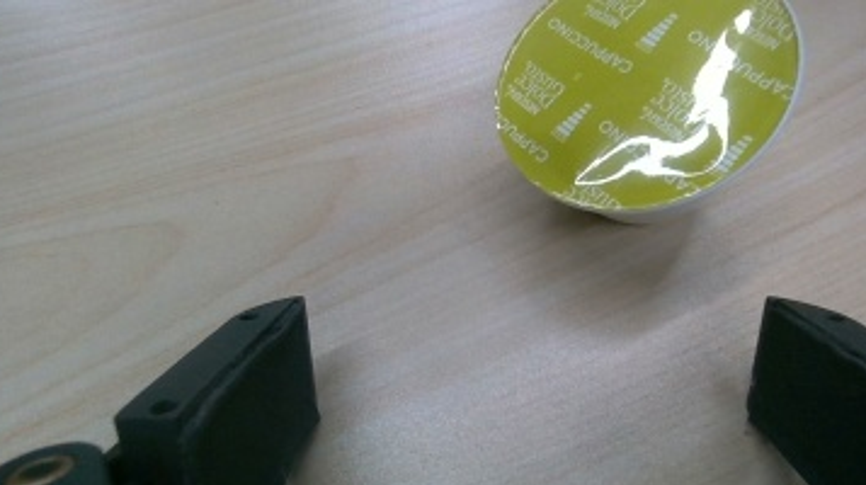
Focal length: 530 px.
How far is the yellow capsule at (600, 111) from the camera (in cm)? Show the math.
True span ≈ 4.9 cm
Endpoints: (498, 111), (787, 111)
Span in the image = 787 - 498 = 289 px
Distance = focal length × true span / span in the image = 530 × 4.9 / 289 = 9.0 cm
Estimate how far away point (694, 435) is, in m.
0.10
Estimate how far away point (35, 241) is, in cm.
12.5
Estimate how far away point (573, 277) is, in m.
0.12
